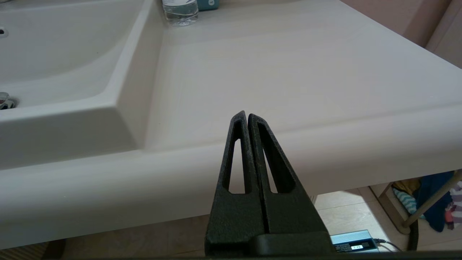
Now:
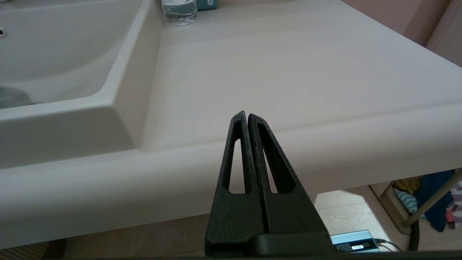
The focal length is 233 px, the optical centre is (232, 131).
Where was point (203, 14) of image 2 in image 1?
[204, 14]
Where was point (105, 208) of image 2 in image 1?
[107, 209]
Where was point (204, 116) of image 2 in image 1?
[206, 117]
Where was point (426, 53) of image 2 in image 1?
[426, 55]
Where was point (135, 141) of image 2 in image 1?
[137, 141]
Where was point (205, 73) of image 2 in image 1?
[206, 74]
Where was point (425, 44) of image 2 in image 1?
[425, 45]
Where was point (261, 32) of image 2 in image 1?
[262, 33]
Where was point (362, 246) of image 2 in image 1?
[362, 246]
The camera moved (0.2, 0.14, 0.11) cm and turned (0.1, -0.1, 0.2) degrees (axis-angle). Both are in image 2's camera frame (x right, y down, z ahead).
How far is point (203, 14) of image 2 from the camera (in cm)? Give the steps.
In image 1: (204, 14)
Lens distortion: small
With the camera's turn undone = (204, 14) rotated by (-0.1, 0.1, -0.2) degrees = (204, 15)
Parallax in x = 204 − 203 = 1 px, too small to triangulate
Depth by eye ≈ 45.8 cm
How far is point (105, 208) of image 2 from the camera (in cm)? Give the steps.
In image 1: (107, 209)
Lens distortion: small
With the camera's turn undone = (107, 209) rotated by (-0.1, 0.1, -0.2) degrees = (108, 210)
Parallax in x = 108 − 105 = 3 px, too small to triangulate
Depth by eye ≈ 19.8 cm
